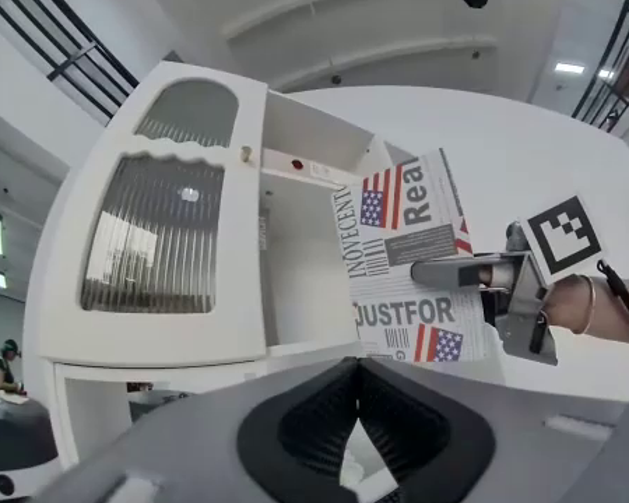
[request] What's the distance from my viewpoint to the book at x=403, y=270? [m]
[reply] Depth: 0.249 meters.
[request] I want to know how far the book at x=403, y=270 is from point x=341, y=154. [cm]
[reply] I get 62.9 centimeters.
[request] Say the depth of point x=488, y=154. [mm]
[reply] About 858 millimeters.
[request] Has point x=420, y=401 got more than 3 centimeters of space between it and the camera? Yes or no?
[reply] Yes.
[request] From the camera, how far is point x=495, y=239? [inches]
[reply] Point x=495, y=239 sits about 25.7 inches away.
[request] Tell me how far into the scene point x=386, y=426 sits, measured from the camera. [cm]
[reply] The camera is 7.4 centimeters from point x=386, y=426.
